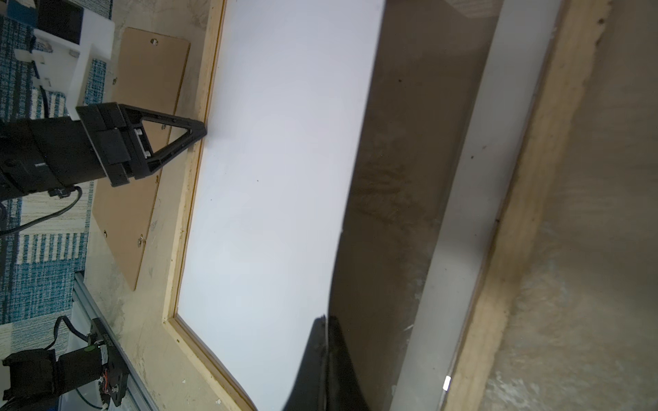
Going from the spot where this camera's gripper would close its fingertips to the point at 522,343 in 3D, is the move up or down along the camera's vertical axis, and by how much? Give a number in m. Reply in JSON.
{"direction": "down", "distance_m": 0.022}

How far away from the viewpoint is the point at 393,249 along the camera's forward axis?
0.166m

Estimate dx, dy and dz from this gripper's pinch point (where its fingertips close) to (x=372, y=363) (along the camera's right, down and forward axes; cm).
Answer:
(3.6, 6.1, 7.8)

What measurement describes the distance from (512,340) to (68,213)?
0.927 m

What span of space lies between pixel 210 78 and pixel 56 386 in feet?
1.815

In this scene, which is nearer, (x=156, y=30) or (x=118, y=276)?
(x=156, y=30)

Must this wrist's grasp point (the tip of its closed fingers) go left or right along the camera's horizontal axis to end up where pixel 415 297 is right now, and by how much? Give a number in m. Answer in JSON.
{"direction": "right", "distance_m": 0.063}

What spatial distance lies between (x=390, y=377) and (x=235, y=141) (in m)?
0.238

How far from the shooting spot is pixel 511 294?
0.130 meters

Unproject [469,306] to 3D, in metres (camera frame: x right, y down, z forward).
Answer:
(0.088, 0.059, 0.140)

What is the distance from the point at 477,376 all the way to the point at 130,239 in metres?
0.541

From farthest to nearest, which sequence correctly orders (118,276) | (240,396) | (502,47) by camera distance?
(118,276) > (240,396) > (502,47)

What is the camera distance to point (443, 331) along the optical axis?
5.80 inches

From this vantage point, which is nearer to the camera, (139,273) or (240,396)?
(240,396)

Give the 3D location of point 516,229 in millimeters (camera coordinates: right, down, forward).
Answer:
(107, 14, 129)

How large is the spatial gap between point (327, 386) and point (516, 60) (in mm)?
177

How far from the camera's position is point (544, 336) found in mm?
122

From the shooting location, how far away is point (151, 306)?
37.5 cm

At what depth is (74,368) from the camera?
0.421 metres

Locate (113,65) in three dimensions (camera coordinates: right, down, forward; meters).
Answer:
(-0.477, -0.290, 0.520)

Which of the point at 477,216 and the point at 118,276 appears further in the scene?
the point at 118,276

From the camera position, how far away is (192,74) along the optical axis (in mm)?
327

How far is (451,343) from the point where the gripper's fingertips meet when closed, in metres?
0.100

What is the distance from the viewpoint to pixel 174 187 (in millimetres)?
342

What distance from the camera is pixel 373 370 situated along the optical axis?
0.172 metres

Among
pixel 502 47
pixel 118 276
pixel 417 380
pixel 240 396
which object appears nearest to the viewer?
pixel 502 47

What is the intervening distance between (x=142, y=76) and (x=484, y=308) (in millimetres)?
582
